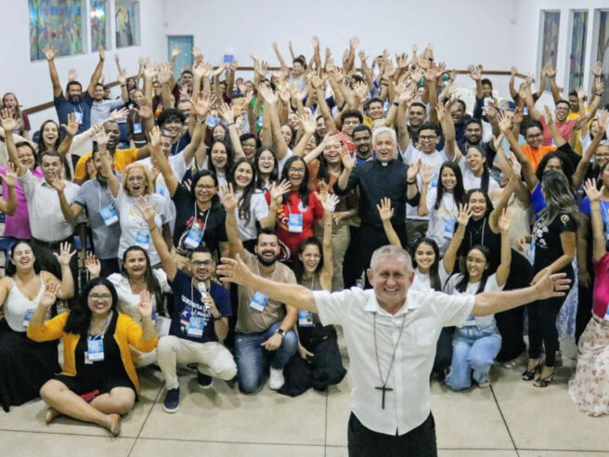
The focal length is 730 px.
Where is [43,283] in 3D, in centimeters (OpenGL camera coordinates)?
(-163, -34, -454)

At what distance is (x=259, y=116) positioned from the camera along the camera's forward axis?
783cm

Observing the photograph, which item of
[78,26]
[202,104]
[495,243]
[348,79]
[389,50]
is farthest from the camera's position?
[389,50]

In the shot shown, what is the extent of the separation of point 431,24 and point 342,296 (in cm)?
1391

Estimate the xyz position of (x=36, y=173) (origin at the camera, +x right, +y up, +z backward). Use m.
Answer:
(-2.01, 0.41, -5.45)

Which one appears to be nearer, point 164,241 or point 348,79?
point 164,241

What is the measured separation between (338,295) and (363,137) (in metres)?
2.96

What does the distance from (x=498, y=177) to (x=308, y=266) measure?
2.26 meters

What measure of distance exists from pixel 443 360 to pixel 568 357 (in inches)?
42.1

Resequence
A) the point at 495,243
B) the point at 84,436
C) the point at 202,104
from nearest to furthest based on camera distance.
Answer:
the point at 84,436
the point at 495,243
the point at 202,104

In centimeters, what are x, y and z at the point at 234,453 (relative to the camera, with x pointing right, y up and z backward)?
(-38, -122, -395)

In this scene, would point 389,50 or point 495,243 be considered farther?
point 389,50

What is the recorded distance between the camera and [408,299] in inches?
108

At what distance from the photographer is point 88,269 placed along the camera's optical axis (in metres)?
4.63

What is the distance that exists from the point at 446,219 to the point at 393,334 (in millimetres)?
2442

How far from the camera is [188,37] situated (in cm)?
1628

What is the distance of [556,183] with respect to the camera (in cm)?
458

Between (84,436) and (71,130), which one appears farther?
(71,130)

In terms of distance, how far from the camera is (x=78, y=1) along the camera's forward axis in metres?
11.4

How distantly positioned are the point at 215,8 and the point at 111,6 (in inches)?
142

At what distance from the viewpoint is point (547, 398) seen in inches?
179

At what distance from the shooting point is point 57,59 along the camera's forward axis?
1035 cm

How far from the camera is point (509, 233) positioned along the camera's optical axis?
5039mm
